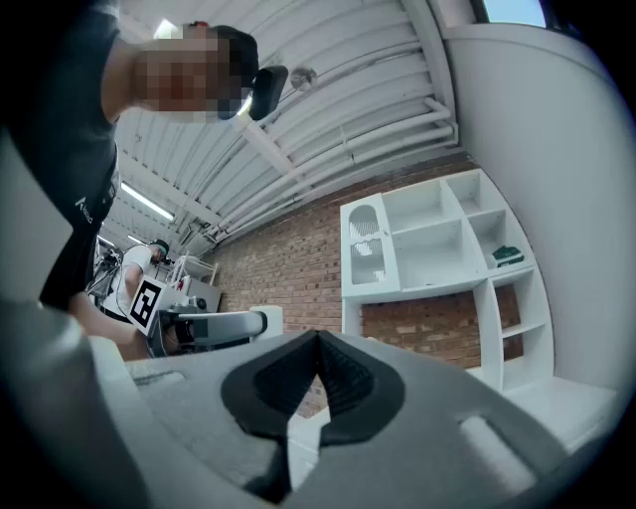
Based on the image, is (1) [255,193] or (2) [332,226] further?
(1) [255,193]

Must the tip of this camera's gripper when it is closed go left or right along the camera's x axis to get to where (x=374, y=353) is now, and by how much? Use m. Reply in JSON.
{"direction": "right", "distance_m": 0.037}

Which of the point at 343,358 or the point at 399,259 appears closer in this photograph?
the point at 343,358

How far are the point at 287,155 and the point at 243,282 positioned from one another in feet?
6.205

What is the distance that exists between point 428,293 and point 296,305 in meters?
1.089

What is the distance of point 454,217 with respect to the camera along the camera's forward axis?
0.639 metres

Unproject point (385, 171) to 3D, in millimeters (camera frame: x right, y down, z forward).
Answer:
(747, -911, 1497)

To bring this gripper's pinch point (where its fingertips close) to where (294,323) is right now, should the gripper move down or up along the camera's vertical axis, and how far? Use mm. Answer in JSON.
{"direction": "down", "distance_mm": 600}

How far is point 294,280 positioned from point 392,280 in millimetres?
1048

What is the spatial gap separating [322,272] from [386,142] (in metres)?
1.464

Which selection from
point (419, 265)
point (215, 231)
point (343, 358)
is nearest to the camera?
point (343, 358)

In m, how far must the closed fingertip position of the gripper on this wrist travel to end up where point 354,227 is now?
0.931

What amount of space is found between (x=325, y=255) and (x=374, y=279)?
745 millimetres

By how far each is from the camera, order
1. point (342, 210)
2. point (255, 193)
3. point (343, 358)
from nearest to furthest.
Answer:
1. point (343, 358)
2. point (342, 210)
3. point (255, 193)

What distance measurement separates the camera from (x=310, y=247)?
5.310ft

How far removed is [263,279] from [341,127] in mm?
2038

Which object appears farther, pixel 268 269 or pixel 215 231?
pixel 215 231

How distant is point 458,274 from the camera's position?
0.703 meters

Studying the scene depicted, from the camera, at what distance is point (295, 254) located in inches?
67.01

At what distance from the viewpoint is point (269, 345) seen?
0.264 ft

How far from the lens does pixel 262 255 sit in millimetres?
2069

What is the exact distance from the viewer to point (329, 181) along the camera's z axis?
1719 mm

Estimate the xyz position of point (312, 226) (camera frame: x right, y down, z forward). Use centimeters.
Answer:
(-7.4, -31.0, 175.9)

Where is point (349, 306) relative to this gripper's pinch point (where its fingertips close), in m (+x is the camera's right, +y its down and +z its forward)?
(0.181, 0.257, 0.712)

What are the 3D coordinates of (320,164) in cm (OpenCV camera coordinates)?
(2.0, -104.6, 164.3)

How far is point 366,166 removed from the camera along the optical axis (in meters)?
1.469

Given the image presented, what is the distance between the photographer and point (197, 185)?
7.513ft
